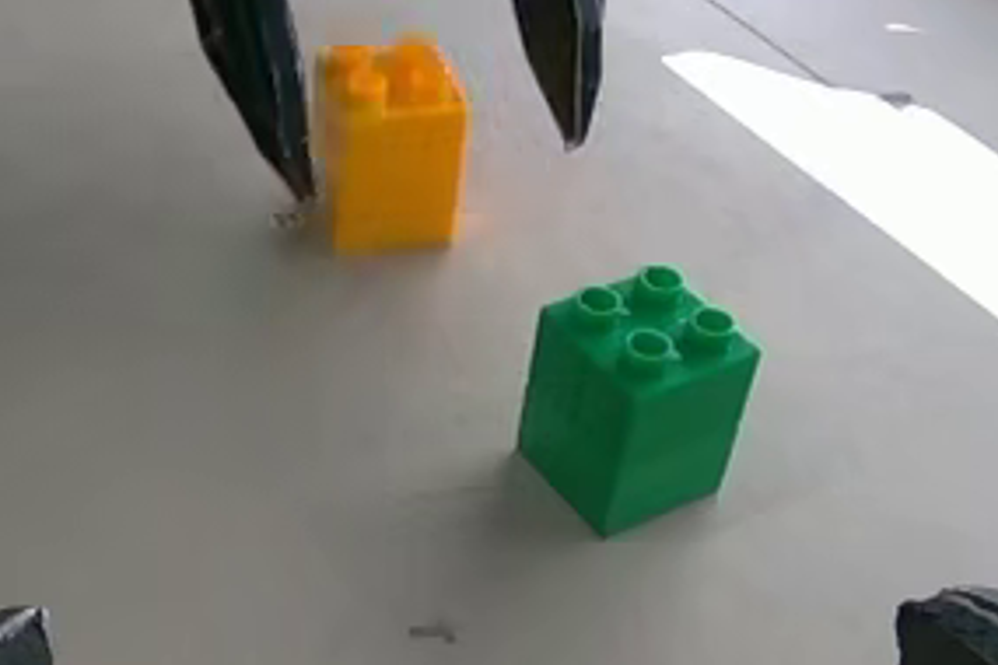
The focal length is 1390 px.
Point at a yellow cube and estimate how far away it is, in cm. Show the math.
Location: (393, 106)
Edges: (387, 52), (401, 247)
Span in pixels = √((401 - 387)² + (247 - 52)²) = 196 px
True span ≈ 4.6 cm
Depth = focal length × true span / span in pixels = 1390 × 4.6 / 196 = 32.6 cm
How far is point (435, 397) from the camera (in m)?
0.29
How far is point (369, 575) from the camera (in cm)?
25.2
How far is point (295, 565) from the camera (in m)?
0.25
